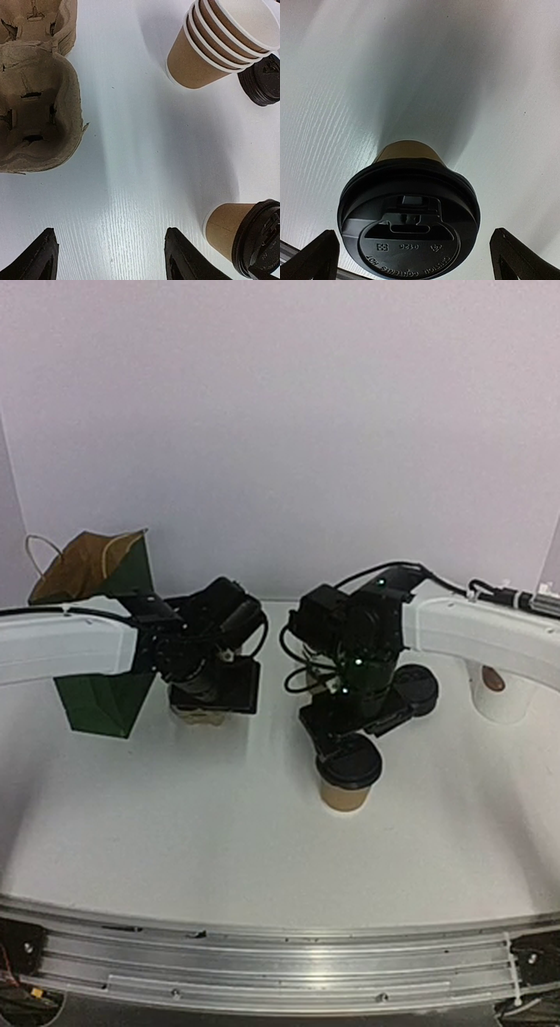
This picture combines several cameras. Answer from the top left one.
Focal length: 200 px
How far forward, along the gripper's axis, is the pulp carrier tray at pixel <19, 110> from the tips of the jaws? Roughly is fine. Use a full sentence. The remaining forward travel before the fingers are even with the pulp carrier tray at pixel <19, 110> is 12 centimetres.
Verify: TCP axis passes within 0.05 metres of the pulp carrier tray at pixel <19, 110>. nope
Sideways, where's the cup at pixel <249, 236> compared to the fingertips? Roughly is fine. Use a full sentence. The sideways correction needed to align the end effector with the cup at pixel <249, 236> is 13 centimetres to the right.
